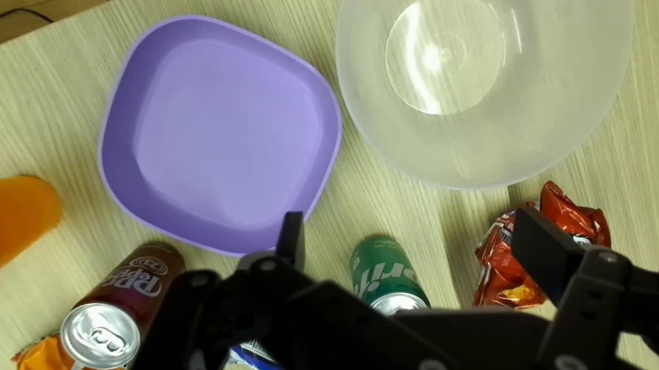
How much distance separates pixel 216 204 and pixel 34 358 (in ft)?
0.61

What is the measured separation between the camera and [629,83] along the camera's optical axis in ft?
1.14

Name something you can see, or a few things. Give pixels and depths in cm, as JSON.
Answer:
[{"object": "purple plate", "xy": [226, 138], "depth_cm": 34.7}, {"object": "green Sprite can", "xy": [383, 265], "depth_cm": 31.3}, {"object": "red chip bag", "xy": [510, 276], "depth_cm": 33.4}]

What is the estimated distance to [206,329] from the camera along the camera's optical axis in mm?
93

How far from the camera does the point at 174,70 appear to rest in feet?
1.09

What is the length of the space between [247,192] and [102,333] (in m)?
0.15

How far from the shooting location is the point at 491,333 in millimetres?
90

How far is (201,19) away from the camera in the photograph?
0.31 m

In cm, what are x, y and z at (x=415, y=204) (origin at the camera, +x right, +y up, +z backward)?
(8.2, -1.9, -36.9)

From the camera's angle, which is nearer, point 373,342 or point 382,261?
point 373,342

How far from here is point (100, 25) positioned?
323mm

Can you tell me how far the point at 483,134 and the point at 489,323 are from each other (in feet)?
0.91

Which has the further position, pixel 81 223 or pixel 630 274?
pixel 81 223

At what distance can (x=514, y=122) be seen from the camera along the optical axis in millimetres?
332

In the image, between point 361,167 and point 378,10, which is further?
point 361,167

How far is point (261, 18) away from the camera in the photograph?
326 mm

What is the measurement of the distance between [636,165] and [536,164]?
15.6 cm

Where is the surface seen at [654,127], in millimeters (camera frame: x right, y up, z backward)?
(300, 54, -357)
